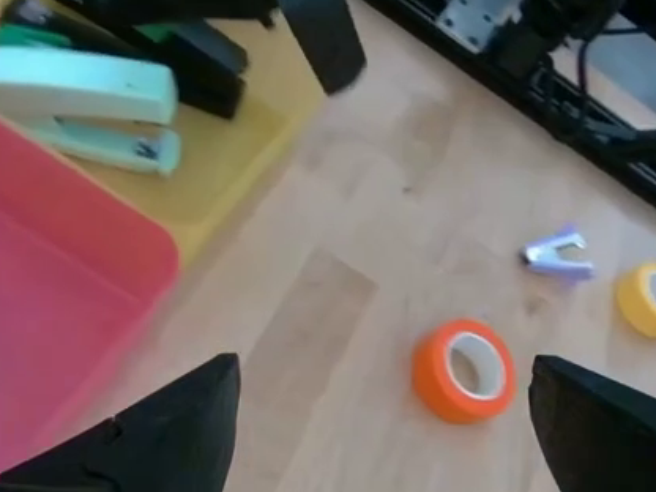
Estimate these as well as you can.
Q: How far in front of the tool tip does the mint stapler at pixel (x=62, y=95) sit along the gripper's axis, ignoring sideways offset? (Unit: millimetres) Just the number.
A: 185
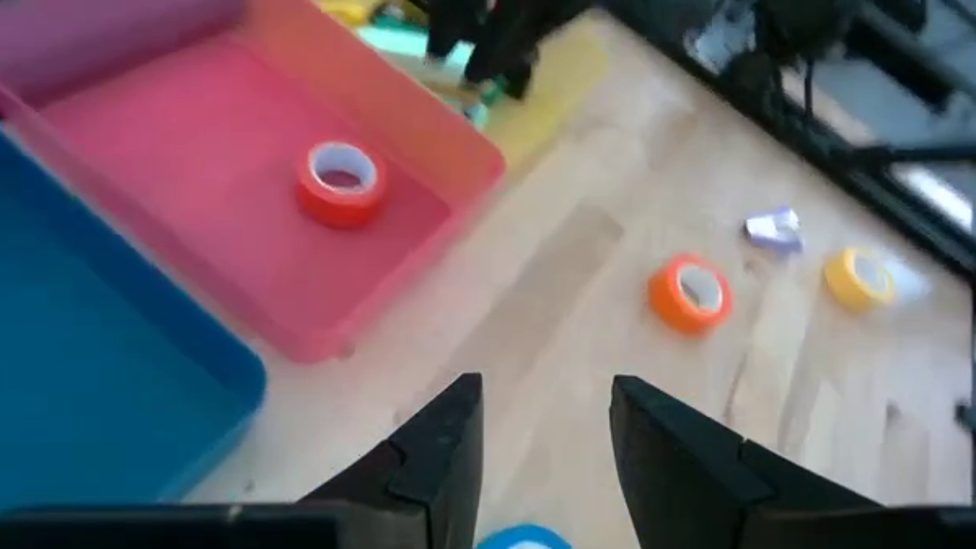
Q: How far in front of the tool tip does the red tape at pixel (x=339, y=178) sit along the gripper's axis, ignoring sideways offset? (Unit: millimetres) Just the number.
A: 290
